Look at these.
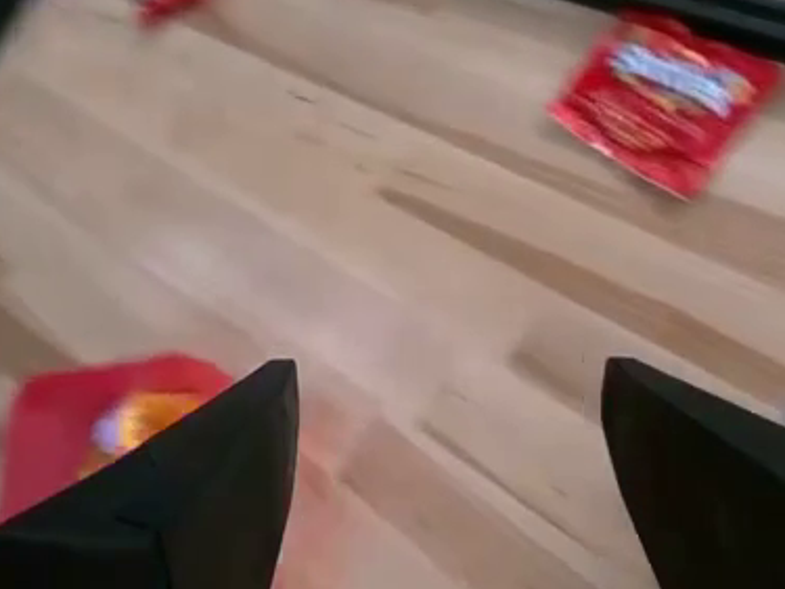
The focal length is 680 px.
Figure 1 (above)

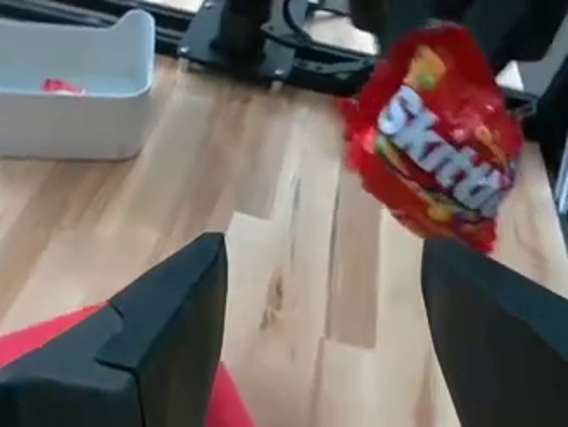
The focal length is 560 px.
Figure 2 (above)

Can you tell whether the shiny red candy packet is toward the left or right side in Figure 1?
right

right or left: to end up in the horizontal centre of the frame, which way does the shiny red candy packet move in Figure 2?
left

